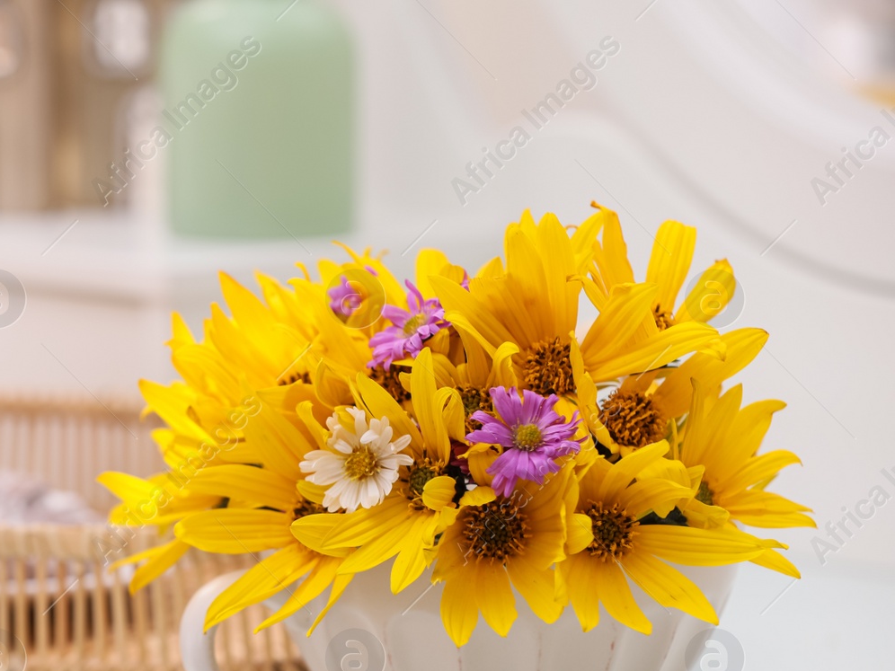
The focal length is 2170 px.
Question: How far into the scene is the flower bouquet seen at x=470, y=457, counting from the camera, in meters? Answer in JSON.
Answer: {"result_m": 0.512}

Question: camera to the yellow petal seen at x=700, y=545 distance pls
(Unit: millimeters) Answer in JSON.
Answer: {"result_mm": 511}

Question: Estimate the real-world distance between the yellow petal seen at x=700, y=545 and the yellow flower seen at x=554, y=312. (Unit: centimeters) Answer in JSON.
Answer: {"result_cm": 6.6}

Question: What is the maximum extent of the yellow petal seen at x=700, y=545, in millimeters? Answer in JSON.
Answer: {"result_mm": 34}

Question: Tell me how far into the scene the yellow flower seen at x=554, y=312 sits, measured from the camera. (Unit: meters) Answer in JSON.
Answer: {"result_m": 0.524}

